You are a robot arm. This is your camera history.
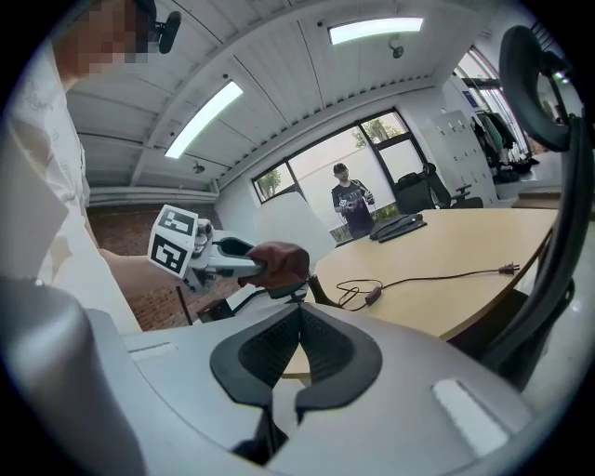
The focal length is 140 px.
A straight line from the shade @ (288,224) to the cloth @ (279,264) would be 0.1 metres long.
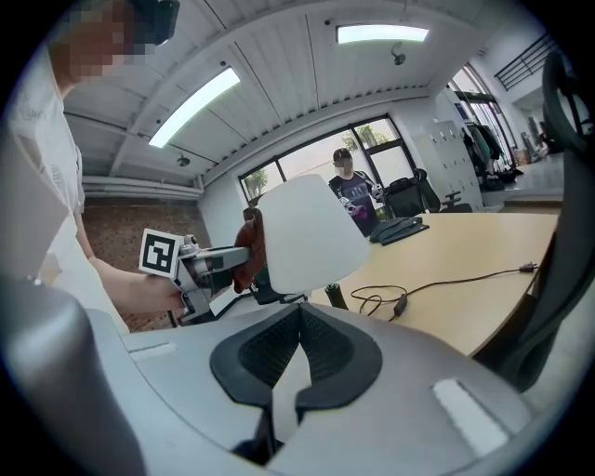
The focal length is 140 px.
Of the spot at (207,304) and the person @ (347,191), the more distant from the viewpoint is the person @ (347,191).
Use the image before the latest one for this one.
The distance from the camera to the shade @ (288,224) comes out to 0.3 metres.
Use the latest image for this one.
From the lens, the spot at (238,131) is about 1.9 metres away.
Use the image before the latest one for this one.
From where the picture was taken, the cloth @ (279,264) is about 0.2 metres away.
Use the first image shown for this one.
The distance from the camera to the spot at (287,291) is 1.7 metres.
